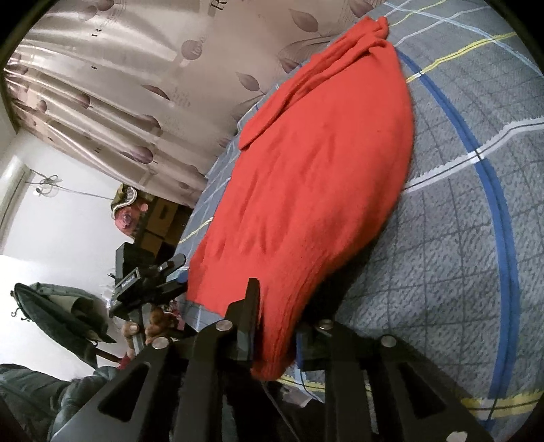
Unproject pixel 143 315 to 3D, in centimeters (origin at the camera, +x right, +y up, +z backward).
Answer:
(-20.5, -13.6, -27.2)

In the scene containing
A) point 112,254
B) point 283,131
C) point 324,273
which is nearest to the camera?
point 324,273

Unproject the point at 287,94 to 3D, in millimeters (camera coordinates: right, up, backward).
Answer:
(31, 254, -328)

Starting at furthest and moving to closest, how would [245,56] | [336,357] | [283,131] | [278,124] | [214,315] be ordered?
[245,56] > [278,124] > [283,131] > [214,315] > [336,357]

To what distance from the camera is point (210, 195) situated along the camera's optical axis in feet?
1.927

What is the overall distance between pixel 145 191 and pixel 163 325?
3.706ft

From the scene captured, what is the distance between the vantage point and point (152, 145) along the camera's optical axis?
2.725 ft

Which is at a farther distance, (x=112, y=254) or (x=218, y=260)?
(x=112, y=254)

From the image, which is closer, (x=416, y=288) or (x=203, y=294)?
(x=416, y=288)

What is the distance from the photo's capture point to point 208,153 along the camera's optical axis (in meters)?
0.891

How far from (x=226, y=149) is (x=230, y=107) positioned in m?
0.202

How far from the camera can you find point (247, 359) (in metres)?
0.068

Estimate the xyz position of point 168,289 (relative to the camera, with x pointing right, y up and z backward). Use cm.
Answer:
(-17.9, -10.2, -32.5)

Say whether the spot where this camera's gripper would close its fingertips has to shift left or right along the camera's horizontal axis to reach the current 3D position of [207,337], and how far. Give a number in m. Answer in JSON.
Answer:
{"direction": "left", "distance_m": 0.026}

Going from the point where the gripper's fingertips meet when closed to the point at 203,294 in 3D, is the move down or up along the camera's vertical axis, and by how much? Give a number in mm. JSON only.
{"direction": "down", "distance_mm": 44}

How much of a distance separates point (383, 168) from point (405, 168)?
1.5 centimetres

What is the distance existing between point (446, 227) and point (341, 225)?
0.169ft

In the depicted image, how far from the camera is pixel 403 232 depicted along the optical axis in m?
0.086

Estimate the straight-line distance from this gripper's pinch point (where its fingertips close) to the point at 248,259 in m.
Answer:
0.056

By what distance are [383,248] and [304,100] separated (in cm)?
28.7

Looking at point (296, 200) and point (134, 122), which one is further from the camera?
point (134, 122)

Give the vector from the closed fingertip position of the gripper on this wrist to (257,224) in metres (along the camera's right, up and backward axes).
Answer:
(-0.014, 0.043, -0.065)

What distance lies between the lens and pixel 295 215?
0.153 meters

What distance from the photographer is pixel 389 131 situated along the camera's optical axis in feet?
0.338

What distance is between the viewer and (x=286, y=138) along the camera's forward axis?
251 millimetres

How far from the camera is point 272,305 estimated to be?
93 mm

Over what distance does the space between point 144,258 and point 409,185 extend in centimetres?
41.0
